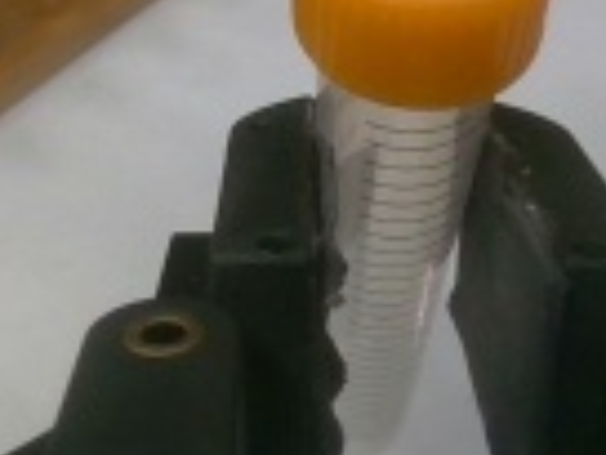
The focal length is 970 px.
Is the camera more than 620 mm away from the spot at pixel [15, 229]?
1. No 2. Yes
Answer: 1
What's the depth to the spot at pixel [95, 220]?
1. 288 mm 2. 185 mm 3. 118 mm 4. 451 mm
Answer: 1
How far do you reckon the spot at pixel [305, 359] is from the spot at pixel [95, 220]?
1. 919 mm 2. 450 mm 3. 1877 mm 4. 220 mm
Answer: 4
